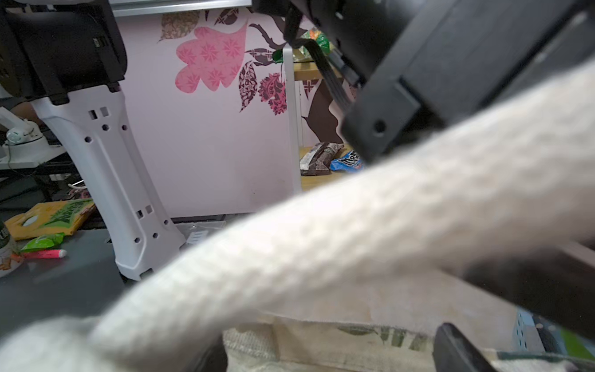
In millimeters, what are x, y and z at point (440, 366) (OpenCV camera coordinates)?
(44, 51, 89)

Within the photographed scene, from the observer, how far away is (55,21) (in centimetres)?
26.3

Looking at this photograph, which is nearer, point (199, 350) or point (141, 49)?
point (199, 350)

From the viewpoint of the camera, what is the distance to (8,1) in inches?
9.77

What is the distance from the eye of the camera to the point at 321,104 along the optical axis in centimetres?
61.8

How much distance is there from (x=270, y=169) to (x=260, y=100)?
0.147 metres

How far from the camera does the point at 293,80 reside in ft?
1.223

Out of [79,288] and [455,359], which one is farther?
[79,288]

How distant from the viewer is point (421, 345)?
0.501 ft

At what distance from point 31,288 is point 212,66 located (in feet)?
1.647

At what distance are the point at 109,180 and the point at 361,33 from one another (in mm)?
303

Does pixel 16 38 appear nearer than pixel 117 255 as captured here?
Yes

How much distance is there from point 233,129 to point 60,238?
17.08 inches

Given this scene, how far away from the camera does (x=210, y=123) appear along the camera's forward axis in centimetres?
65.5

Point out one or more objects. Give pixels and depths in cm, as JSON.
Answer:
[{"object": "pink marker", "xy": [49, 253], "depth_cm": 67.4}, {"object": "yellow packet", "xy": [49, 218], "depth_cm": 78.1}]

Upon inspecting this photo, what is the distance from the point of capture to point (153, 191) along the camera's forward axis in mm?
354

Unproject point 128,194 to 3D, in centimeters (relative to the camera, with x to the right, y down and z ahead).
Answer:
(-17.2, 0.7, 32.9)

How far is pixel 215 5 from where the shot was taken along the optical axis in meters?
0.532
